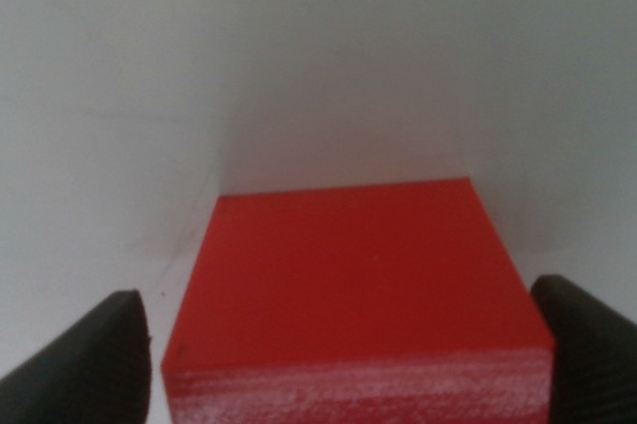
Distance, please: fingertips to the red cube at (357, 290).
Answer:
Around 21 mm to the red cube at (357, 290).
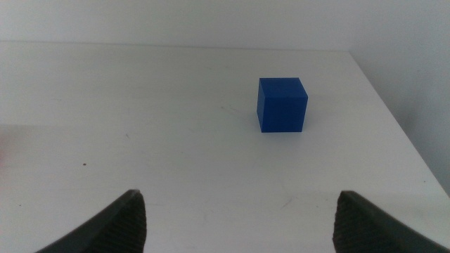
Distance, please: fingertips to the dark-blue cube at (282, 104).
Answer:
Around 271 mm to the dark-blue cube at (282, 104).
